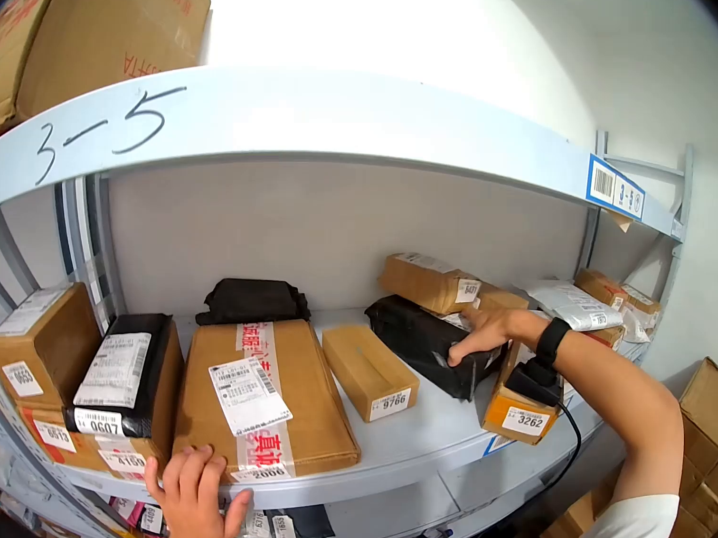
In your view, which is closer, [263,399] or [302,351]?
[263,399]

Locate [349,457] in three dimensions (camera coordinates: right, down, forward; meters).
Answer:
(-0.009, 0.191, 0.252)

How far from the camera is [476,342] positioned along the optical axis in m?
0.354

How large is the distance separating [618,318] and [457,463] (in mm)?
450

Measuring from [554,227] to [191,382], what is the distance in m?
0.984

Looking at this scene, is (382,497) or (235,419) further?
(382,497)

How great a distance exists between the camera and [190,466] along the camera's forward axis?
0.197m

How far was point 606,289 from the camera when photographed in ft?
1.714

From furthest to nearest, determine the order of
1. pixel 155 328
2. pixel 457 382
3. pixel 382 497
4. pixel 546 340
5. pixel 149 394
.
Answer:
pixel 382 497, pixel 457 382, pixel 155 328, pixel 546 340, pixel 149 394

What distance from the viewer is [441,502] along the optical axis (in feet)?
1.617

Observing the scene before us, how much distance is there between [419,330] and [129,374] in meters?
0.396

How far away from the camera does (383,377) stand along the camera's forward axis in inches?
13.89

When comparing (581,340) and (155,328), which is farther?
(155,328)

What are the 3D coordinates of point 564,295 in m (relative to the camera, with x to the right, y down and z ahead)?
(0.423, 0.048, 0.492)

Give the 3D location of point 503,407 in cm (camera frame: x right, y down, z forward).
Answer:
(18.1, 17.0, 30.1)

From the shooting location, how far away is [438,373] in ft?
1.345

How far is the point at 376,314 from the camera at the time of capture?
0.507 meters

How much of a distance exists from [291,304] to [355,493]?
0.341 metres

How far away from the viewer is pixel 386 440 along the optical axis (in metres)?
0.311

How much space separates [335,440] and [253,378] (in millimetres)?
147

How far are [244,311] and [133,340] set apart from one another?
224mm

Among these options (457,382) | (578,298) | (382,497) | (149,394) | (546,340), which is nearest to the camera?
(149,394)

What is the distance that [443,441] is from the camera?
31.0cm
